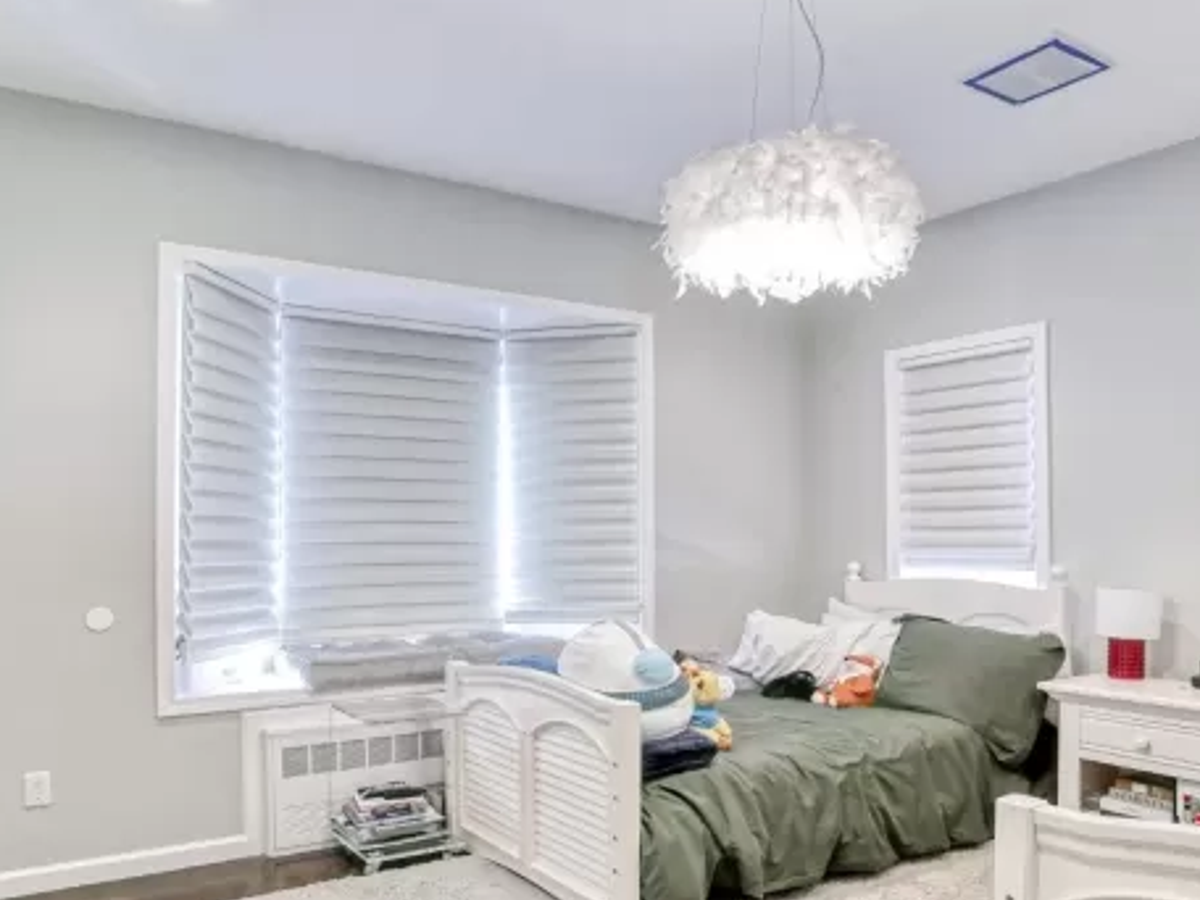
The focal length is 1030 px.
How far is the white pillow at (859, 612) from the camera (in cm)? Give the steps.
Opposite edges: (826, 606), (896, 622)
True size ≈ 32.3 cm
Size in pixels = √((896 - 826)² + (622 - 606)²) = 72 px
Distance = focal length × true size / size in pixels = 1030 × 32.3 / 72 = 462.1 cm
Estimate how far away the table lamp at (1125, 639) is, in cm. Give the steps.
Opposite edges: (1129, 589), (1129, 680)
True size ≈ 32.0 cm
Size in pixels = 680 - 589 = 91 px
Distance = focal length × true size / size in pixels = 1030 × 32.0 / 91 = 362.2 cm
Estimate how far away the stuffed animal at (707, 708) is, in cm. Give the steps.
Opposite edges: (702, 662), (720, 750)
True size ≈ 31.1 cm
Size in pixels = √((720 - 702)² + (750 - 662)²) = 90 px
Distance = focal length × true size / size in pixels = 1030 × 31.1 / 90 = 355.9 cm
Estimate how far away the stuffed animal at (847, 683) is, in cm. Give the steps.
Opposite edges: (813, 696), (876, 696)
True size ≈ 24.5 cm
Size in pixels = 876 - 813 = 63 px
Distance = focal length × true size / size in pixels = 1030 × 24.5 / 63 = 400.6 cm
